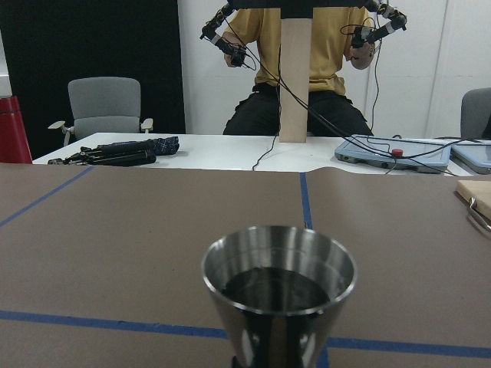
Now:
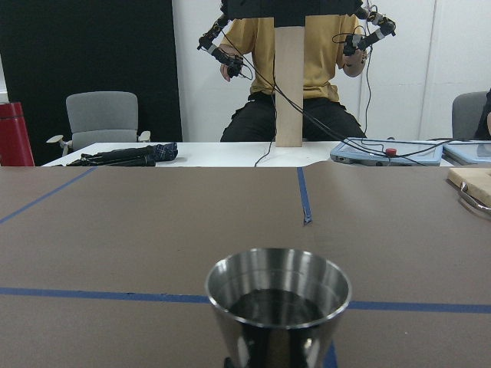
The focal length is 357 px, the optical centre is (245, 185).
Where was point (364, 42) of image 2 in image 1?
[373, 35]
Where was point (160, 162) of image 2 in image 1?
[161, 156]
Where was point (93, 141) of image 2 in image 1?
[95, 129]
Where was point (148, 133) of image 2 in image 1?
[151, 120]
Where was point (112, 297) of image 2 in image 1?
[102, 325]
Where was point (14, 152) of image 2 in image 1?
[11, 147]
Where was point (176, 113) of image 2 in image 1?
[179, 101]
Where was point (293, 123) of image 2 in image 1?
[297, 118]
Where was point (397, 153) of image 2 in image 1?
[404, 155]
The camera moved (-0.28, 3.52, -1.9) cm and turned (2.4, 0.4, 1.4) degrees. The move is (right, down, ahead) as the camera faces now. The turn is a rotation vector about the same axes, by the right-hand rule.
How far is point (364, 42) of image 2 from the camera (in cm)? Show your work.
In image 1: (373, 35)
Lens distortion: small
Without the rotation = (373, 35) rotated by (-2.4, -0.4, -1.4) degrees = (365, 50)
Disparity in y = 50 - 42 = 8 px, too small to triangulate
Estimated depth ~ 122.3 cm
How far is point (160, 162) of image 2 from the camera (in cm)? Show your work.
In image 1: (161, 156)
Lens distortion: small
Without the rotation = (161, 156) rotated by (-2.4, -0.4, -1.4) degrees = (158, 173)
Disparity in y = 173 - 162 = 11 px
Pixels from centre = 173 - 185 = -12 px
Depth = (focal length * move down - pixels from centre * move ahead) / disparity = (357 * 3.52 - (-12) * (-1.9)) / 11 = (1256.64 - 22.8) / 11 = 1233.84 / 11 = 112.2 cm
